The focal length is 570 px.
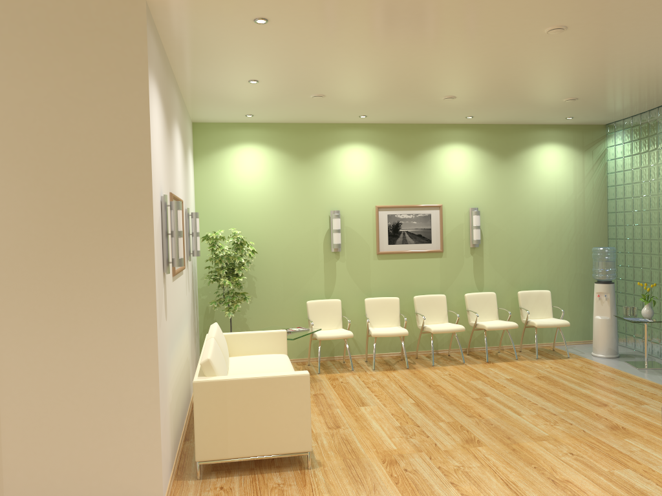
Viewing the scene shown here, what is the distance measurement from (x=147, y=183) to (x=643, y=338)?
7.24m

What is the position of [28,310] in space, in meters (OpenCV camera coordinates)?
(-1.92, 0.40, 3.63)

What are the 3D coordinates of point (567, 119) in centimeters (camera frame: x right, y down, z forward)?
(341, -185, 828)

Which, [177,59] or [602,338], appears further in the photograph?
[602,338]

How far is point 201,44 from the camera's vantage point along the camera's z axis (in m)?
4.61

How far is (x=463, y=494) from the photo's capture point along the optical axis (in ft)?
12.8

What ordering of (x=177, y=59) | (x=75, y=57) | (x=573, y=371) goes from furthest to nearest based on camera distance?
(x=573, y=371), (x=177, y=59), (x=75, y=57)

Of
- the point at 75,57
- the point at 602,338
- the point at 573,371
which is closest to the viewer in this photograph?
the point at 75,57

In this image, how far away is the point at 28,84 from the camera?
3.60m

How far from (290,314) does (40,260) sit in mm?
4656

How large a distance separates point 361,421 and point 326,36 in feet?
11.4

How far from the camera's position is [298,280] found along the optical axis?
8036 millimetres

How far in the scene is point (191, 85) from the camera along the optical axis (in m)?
5.85

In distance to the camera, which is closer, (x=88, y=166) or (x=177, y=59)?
(x=88, y=166)

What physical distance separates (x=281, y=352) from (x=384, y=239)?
2.66 m

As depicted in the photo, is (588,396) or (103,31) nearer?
(103,31)

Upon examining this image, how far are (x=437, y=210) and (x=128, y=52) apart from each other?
217 inches

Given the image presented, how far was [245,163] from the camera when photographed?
787cm

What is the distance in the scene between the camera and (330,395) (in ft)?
20.9

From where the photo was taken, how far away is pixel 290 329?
706 cm

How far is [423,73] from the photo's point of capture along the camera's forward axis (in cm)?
562

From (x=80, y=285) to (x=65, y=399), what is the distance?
74 cm

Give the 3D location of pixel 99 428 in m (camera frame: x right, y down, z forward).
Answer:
(-1.50, 1.17, 3.72)
